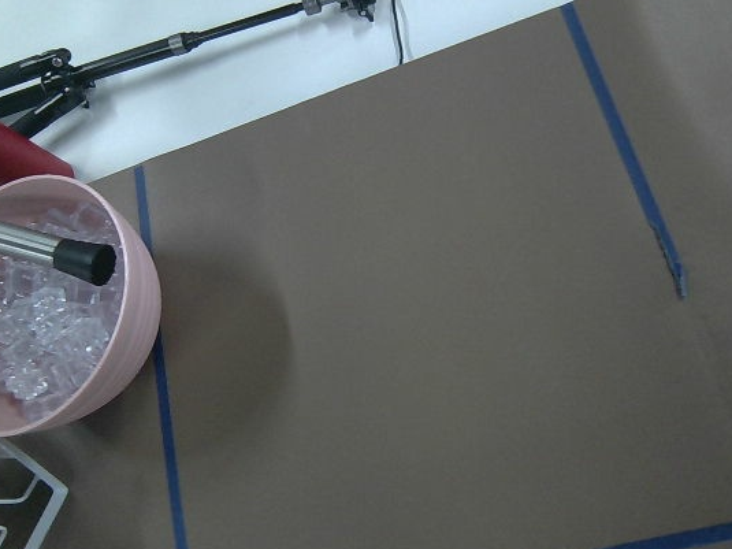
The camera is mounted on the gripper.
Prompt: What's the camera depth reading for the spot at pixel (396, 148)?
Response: I'd estimate 0.519 meters.

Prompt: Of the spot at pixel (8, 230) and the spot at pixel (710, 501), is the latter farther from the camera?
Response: No.

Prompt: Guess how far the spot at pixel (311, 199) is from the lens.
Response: Maybe 0.530 meters.

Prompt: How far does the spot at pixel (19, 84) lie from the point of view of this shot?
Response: The spot at pixel (19, 84) sits about 0.755 meters away.

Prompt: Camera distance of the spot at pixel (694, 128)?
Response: 0.450 meters from the camera.

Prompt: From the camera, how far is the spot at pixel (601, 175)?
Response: Close to 0.461 meters.

